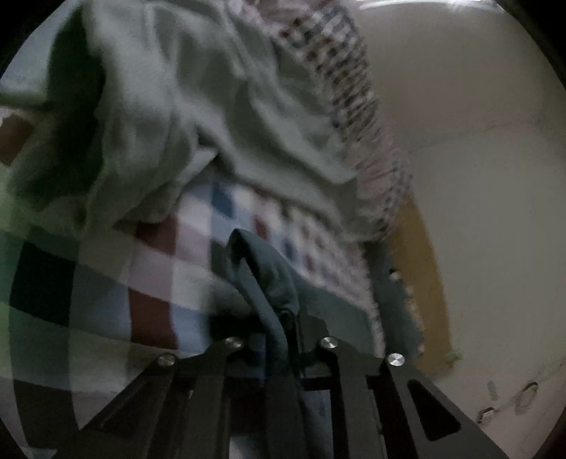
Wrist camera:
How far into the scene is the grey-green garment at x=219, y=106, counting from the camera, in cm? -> 14.0 cm.
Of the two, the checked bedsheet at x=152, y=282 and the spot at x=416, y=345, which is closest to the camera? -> The checked bedsheet at x=152, y=282.
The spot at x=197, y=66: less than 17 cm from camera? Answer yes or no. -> Yes.
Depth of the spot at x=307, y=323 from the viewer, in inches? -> 3.9 in.
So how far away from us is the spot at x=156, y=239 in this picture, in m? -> 0.093 m.
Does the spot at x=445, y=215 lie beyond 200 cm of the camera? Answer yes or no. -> No.
